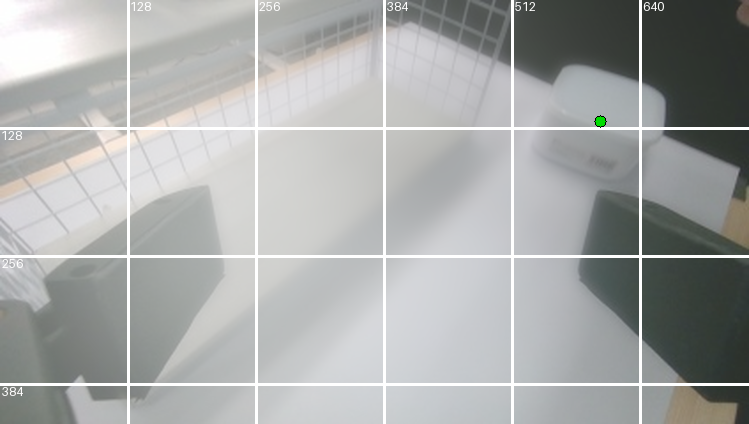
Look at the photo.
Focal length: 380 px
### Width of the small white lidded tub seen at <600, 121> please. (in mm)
approx. 108 mm

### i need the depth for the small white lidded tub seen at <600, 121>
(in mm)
approx. 382 mm

